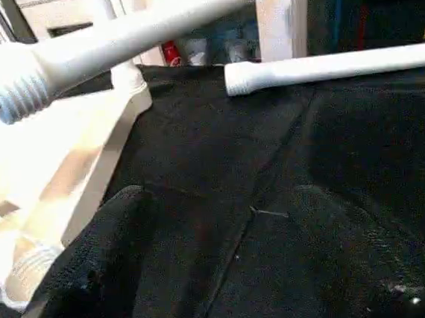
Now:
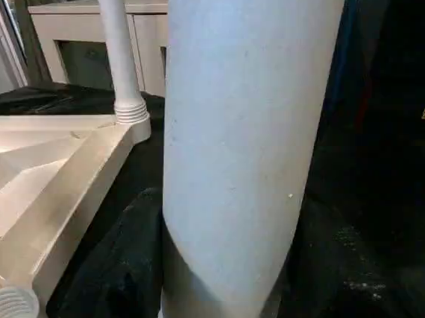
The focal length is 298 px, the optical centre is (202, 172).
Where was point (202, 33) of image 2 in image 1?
out of view
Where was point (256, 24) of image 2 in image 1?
out of view
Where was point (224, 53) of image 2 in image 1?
out of view
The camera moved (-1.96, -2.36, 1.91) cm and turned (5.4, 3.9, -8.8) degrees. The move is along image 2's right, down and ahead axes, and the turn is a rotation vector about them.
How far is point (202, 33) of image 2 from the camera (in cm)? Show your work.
In image 1: out of view, so can't triangulate
Estimated depth ≈ 6.4 cm
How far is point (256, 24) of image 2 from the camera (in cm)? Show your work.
In image 1: out of view, so can't triangulate
Estimated depth ≈ 6.0 cm
